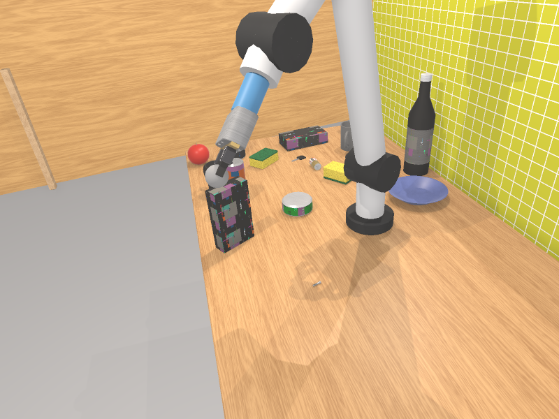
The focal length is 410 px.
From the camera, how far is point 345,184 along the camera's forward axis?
4.093 feet

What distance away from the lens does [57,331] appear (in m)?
2.01

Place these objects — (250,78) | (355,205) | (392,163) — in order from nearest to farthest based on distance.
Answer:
(250,78), (392,163), (355,205)

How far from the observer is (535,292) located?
0.81 metres

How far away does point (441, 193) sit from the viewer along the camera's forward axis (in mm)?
1133

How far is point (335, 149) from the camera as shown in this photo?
4.879 ft

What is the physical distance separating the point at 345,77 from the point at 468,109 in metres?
0.47

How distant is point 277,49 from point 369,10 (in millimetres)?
211

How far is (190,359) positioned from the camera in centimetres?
180.7

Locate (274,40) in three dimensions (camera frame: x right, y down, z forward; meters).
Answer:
(-0.008, -0.269, 0.643)

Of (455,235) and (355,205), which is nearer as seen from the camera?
(455,235)

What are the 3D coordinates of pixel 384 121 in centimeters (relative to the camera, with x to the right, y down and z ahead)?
(41.0, -34.2, 158.1)

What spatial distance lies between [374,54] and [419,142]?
1.594 feet

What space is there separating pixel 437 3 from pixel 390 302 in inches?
33.85

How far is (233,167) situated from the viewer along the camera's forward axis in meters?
1.12

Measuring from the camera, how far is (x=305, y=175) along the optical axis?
132.2cm

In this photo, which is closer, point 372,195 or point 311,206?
point 372,195

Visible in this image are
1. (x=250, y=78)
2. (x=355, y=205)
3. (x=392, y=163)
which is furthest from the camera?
(x=355, y=205)

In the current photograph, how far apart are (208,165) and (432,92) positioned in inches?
28.34

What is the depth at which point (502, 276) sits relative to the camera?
33.66 inches

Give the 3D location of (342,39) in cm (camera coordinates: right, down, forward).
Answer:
(11.9, -32.1, 76.7)

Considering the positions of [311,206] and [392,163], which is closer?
[392,163]

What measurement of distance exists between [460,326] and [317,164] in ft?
2.37
